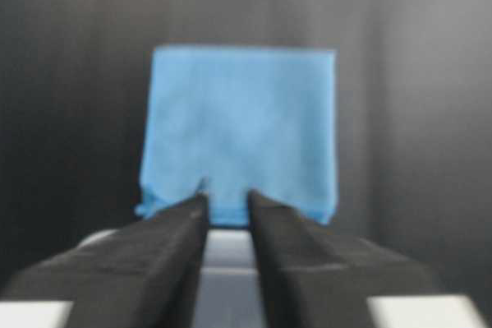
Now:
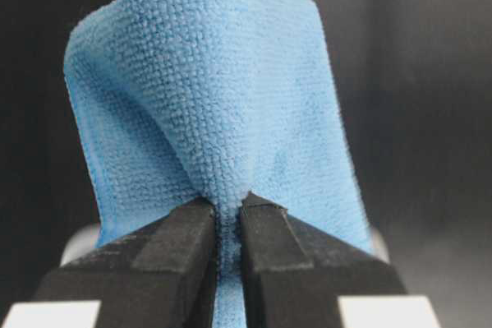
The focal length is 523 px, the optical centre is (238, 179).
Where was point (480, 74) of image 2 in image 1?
[466, 152]
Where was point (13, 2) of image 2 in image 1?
[73, 75]
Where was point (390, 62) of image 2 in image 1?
[387, 138]
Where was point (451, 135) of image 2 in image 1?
[446, 201]
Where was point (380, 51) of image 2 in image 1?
[379, 129]
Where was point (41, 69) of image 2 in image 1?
[86, 126]
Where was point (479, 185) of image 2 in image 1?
[476, 247]
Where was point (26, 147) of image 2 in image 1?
[59, 189]
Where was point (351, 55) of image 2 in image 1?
[354, 131]
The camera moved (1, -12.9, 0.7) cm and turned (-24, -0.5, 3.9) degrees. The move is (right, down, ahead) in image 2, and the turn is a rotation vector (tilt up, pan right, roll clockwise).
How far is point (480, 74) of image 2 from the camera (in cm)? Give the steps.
In image 1: (466, 152)
Lens distortion: small
Without the rotation = (466, 152) rotated by (24, 0.5, -3.9) degrees = (490, -106)
Parallax in y = -106 - 74 = -180 px
Pixels from centre = -106 - 179 = -285 px
Depth = (focal length * move down - pixels from centre * move ahead) / parallax = (523 * (-12.9) - (-285) * 0.7) / (-180) = (-6746.7 - (-199.5)) / (-180) = -6547.2 / (-180) = 36.4 cm
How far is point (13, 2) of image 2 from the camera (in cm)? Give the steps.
In image 1: (73, 75)
Lens distortion: small
Without the rotation = (73, 75) rotated by (24, 0.5, -3.9) degrees = (30, -174)
Parallax in y = -174 - 2 = -176 px
Pixels from centre = -174 - 179 = -353 px
Depth = (focal length * move down - pixels from centre * move ahead) / parallax = (523 * (-12.9) - (-353) * 0.7) / (-176) = (-6746.7 - (-247.1)) / (-176) = -6499.6 / (-176) = 36.9 cm
